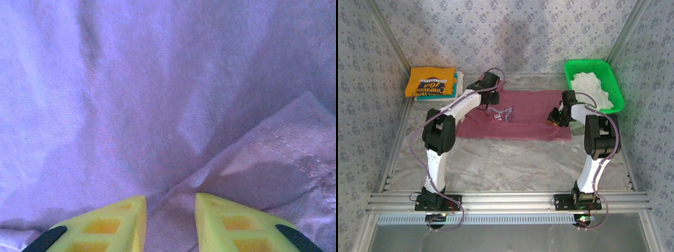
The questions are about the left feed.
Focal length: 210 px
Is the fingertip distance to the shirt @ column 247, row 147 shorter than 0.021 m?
nope
